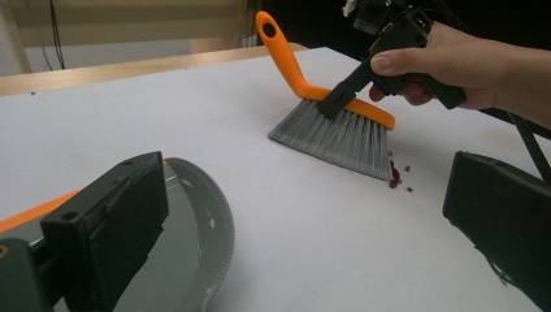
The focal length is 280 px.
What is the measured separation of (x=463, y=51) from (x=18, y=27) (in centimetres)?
156.1

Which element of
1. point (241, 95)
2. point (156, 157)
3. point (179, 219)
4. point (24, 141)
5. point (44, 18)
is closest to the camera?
point (156, 157)

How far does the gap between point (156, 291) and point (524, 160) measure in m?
0.498

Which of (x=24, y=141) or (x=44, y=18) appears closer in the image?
(x=24, y=141)

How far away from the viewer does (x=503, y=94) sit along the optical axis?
0.268m

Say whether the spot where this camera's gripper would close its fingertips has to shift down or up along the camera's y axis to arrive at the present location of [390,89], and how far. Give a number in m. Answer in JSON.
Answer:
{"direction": "up", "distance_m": 0.072}

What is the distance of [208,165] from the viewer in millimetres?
276

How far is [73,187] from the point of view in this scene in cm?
22.4

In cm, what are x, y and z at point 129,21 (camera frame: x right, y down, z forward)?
(-71.8, -66.1, 137.5)

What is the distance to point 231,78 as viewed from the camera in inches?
17.92

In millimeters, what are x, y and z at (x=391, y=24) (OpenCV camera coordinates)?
(117, -133, 282)

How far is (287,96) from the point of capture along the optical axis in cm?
43.7

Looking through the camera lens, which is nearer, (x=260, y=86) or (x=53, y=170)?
(x=53, y=170)

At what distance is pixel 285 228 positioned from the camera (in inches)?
9.11

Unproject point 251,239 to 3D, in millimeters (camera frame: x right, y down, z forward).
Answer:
(-18, 64, 216)

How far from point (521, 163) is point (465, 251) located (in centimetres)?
24.9

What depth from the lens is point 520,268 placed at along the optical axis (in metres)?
0.070

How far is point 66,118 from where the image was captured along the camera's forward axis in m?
0.294

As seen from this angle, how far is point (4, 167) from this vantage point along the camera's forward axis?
0.228 meters

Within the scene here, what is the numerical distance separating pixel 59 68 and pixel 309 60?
1296 mm

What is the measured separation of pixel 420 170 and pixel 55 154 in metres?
0.381

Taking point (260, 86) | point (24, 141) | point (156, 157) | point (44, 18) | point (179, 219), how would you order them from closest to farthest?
point (156, 157) < point (179, 219) < point (24, 141) < point (260, 86) < point (44, 18)

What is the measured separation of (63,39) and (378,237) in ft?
5.124

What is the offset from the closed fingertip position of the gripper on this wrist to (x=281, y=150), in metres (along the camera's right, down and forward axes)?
(-0.003, -0.009, 0.209)

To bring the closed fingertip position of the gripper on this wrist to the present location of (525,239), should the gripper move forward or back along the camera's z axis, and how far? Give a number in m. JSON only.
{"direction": "back", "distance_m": 0.042}

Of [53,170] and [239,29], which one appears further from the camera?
[239,29]

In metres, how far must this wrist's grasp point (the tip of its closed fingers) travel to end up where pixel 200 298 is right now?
0.098
